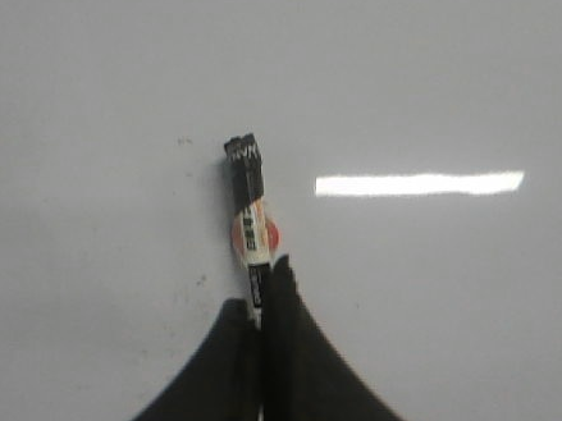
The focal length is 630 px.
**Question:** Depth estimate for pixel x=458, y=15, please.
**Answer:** 40.6 cm, roughly.

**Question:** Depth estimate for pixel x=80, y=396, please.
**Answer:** 40.8 cm, roughly.

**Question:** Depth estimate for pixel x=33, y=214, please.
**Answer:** 40.4 cm, roughly.

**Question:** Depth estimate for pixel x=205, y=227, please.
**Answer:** 40.7 cm, roughly.

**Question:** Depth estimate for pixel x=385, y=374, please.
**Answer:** 41.2 cm, roughly.

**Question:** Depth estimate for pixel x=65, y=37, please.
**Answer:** 40.1 cm, roughly.

